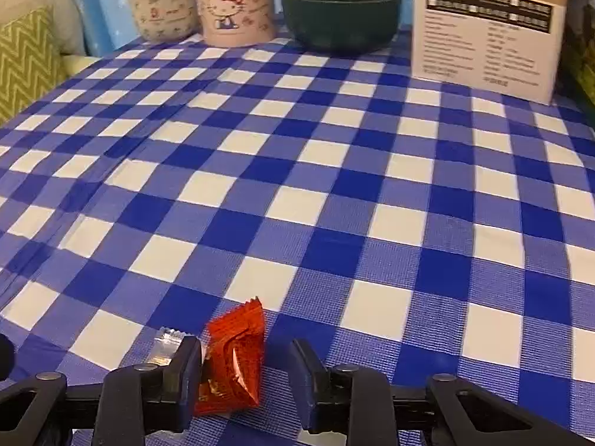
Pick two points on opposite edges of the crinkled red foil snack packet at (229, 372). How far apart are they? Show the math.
Real span ≈ 4.0 cm
Edges: (226, 412), (235, 306)
Span in pixels = √((235 − 226)² + (412 − 306)²) = 106 px
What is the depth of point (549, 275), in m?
0.182
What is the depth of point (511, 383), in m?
0.150
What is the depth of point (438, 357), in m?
0.166
